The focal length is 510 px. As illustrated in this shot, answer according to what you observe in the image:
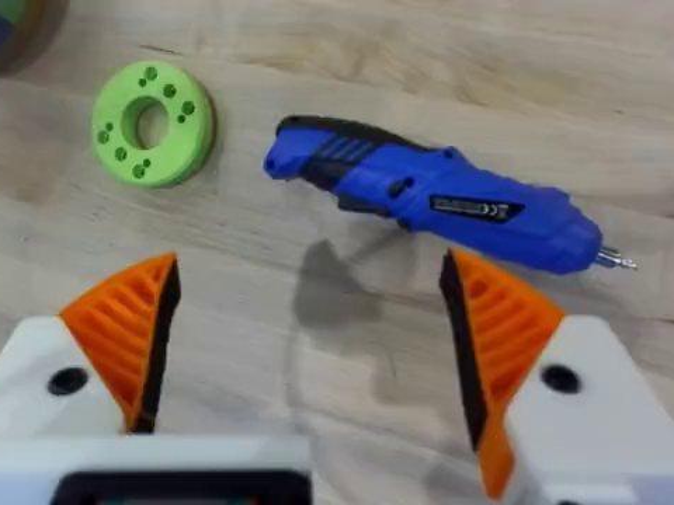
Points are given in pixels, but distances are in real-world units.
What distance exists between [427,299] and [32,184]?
0.313m

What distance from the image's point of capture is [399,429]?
1.139ft

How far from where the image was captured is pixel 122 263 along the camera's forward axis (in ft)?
1.237

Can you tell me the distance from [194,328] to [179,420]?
6.9 centimetres

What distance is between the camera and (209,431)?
1.217ft

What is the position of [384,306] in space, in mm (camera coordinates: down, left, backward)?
(36, -31, -347)

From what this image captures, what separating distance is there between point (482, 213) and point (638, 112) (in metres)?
0.133

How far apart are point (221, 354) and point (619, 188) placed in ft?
0.922

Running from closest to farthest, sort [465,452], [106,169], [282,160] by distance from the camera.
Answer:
[282,160] < [465,452] < [106,169]

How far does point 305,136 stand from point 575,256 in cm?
16.1

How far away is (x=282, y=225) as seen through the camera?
0.356 m

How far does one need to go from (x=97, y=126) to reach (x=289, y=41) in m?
0.150

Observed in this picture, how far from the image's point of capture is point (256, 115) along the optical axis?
35.7 centimetres

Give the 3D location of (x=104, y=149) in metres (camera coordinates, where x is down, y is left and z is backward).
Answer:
(-0.074, 0.166, -0.354)

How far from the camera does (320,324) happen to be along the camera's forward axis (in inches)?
13.93

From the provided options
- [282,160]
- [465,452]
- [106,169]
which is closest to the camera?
[282,160]

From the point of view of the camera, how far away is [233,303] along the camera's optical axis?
36.4cm

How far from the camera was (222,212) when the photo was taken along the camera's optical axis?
0.363 metres

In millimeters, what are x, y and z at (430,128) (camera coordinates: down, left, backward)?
(-81, -60, -339)

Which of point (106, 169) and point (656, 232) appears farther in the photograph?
point (106, 169)

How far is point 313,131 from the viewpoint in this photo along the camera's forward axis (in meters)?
0.311

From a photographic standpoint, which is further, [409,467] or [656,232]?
[409,467]

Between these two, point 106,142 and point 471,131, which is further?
point 106,142
